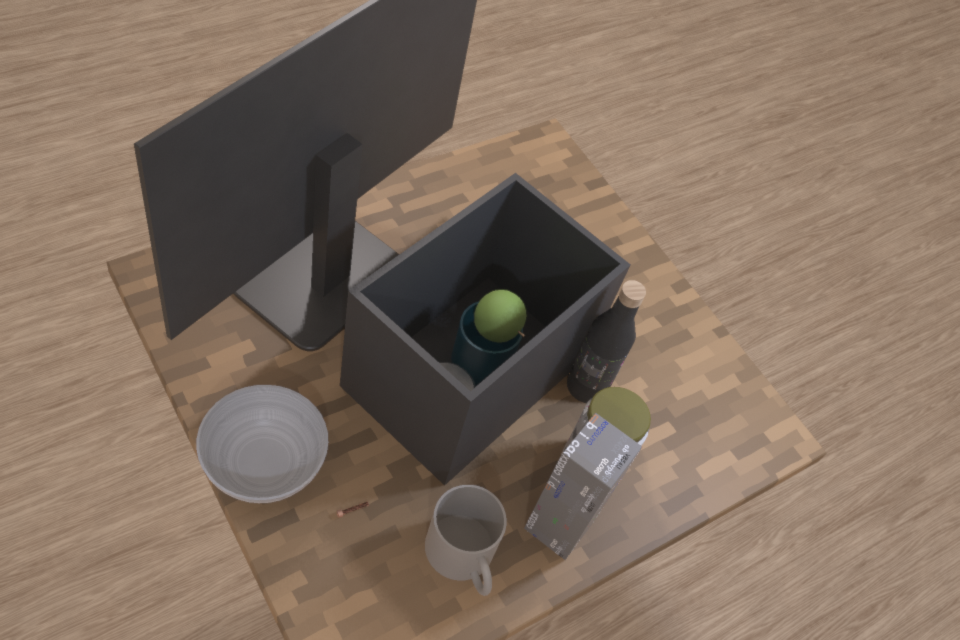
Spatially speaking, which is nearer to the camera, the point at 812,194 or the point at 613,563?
the point at 613,563

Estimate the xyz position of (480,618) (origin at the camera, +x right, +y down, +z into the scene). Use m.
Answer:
(0.001, 0.359, 1.189)

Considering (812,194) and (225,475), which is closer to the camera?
(225,475)

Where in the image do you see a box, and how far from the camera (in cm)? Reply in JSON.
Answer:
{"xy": [581, 485], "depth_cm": 110.9}

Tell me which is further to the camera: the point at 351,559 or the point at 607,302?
the point at 607,302

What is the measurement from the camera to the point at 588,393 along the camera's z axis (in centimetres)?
136.6

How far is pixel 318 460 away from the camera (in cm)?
123.1

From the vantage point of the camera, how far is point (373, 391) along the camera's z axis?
1.270 metres

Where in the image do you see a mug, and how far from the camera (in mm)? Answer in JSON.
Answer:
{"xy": [466, 530], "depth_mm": 1246}

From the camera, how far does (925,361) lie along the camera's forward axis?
253.1 cm

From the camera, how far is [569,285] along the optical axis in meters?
1.351

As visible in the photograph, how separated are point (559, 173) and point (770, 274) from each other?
1176mm

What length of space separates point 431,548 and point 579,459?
232 mm

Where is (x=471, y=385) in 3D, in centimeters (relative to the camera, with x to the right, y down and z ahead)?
(-1.1, 8.8, 132.8)

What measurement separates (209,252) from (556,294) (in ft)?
1.602

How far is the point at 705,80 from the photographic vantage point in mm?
3022

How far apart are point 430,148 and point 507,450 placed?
59.02 inches

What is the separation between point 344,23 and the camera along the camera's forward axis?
1068 mm

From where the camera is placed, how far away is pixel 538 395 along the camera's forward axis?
135.3 cm
